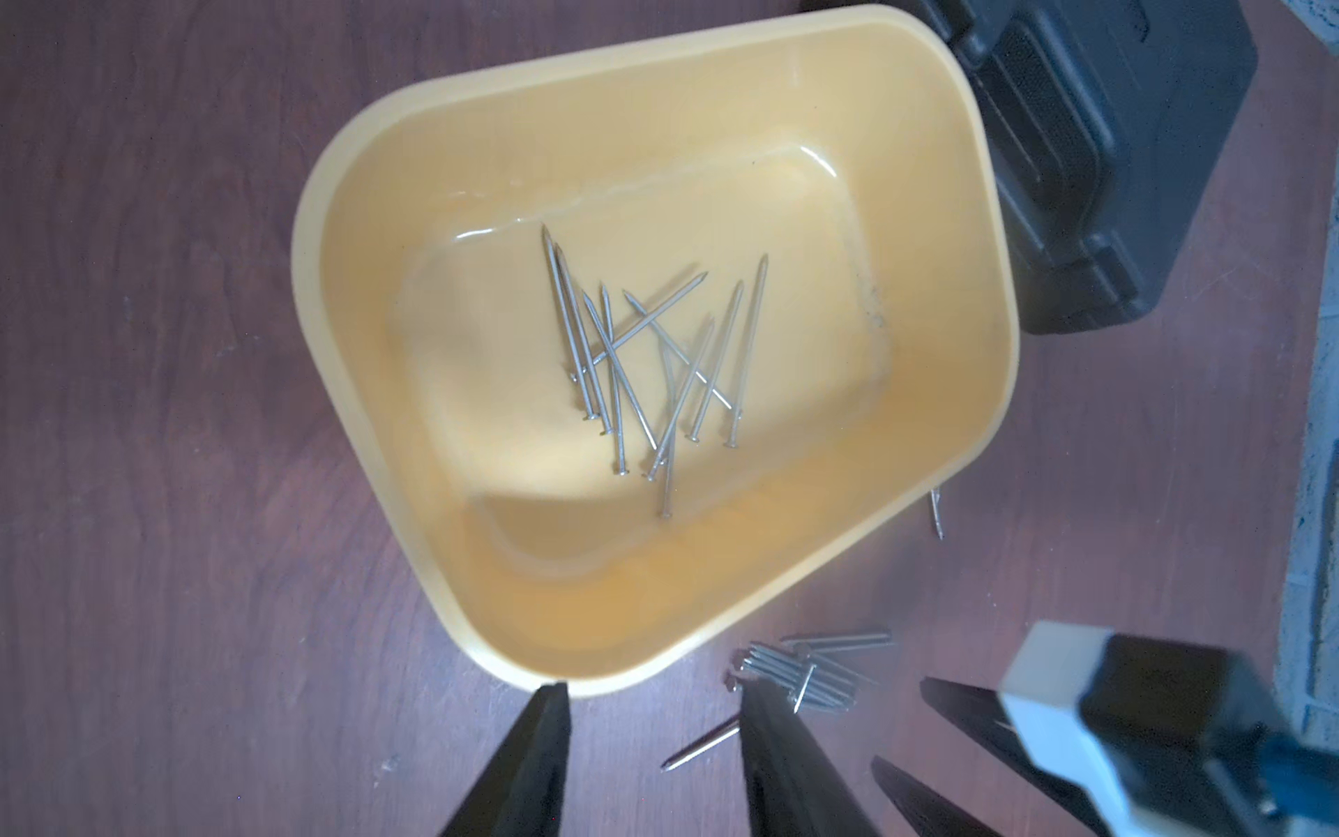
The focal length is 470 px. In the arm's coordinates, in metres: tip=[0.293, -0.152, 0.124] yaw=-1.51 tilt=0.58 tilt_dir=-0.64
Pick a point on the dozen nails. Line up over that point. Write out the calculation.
Dozen nails: at (616, 355)
Where the gripper would land: (559, 550)
Offset right in the picture ≈ 0.025 m
Offset up in the picture ≈ 0.076 m
Picture right, in the arm's axes = (cos(yaw), sin(yaw)) = (cos(-1.51), sin(-1.51)) = (0.061, -0.998)
Picture up, in the arm's axes = (-sin(yaw), cos(yaw)) = (0.998, 0.061)
Move = offset right · picture right + offset up · picture up = 0.025 · (0.061, -0.998) + 0.076 · (0.998, 0.061) = (0.077, -0.020) m
Goal = tip + move = (0.293, -0.152) + (0.077, -0.020) = (0.370, -0.172) m
Length of the move = √(0.077² + (-0.020)²) = 0.080 m
Lined up to begin with (within 0.02 m)? 0.080 ≥ 0.02, so no
